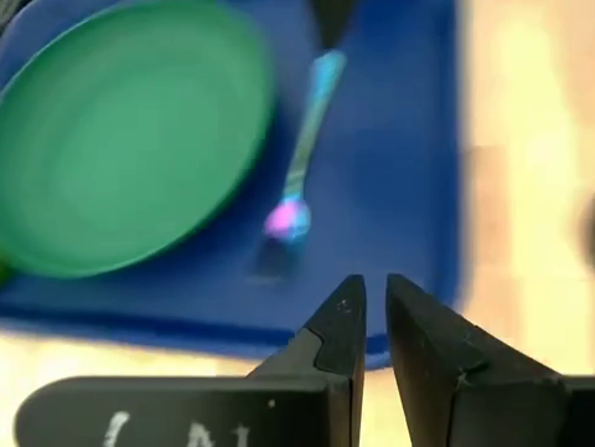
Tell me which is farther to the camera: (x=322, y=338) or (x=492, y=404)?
(x=322, y=338)

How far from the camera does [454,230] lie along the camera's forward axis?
0.244 meters

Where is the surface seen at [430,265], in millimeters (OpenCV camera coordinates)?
(86, 27, 253)

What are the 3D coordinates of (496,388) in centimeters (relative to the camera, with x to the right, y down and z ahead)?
(2.4, 1.9, 4.5)

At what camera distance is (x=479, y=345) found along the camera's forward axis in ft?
0.208

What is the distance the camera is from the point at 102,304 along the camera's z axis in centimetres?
31.0

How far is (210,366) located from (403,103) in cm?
23.6

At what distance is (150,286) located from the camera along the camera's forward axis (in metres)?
0.305

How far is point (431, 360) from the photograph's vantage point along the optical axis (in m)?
0.066

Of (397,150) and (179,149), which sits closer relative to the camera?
(397,150)

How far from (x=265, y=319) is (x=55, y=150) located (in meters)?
0.245

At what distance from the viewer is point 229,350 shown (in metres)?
0.256

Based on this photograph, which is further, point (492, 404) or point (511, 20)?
point (511, 20)

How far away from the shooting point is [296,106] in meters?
0.330

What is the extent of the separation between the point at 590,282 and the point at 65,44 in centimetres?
45.5

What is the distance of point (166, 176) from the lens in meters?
0.331

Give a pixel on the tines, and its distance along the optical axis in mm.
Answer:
[284, 224], 293 mm

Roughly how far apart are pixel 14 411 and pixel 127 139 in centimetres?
21.8
